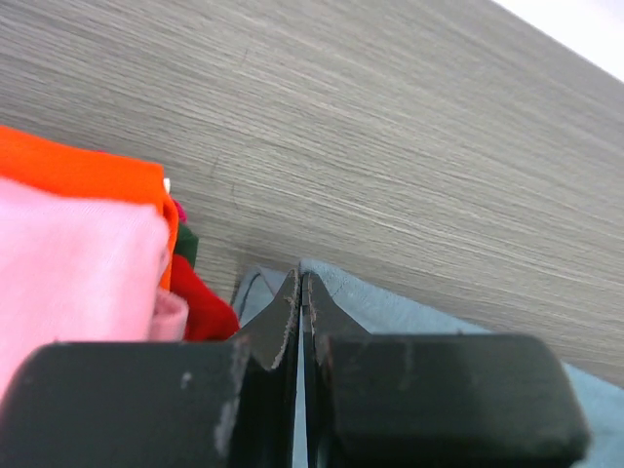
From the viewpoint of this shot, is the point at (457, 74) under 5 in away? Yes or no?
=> no
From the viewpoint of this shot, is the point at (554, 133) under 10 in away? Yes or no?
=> no
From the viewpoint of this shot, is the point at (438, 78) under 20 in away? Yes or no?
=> yes
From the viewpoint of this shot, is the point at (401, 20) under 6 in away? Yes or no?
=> no
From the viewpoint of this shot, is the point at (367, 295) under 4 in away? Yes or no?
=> no
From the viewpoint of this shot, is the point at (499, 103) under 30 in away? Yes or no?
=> yes
